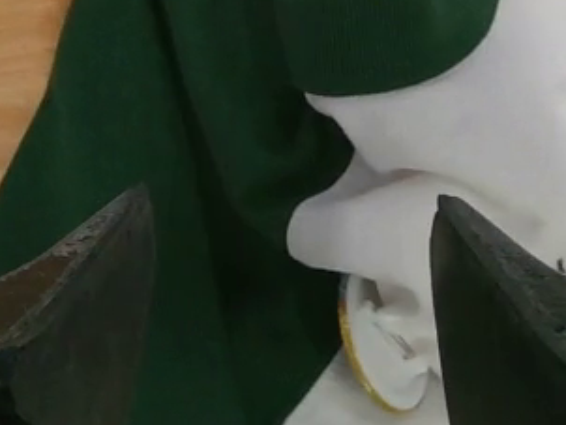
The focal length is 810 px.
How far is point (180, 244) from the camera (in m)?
0.23
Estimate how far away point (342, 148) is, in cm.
23.4
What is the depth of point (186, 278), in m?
0.23
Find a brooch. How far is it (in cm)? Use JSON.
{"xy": [372, 351], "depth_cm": 22.0}
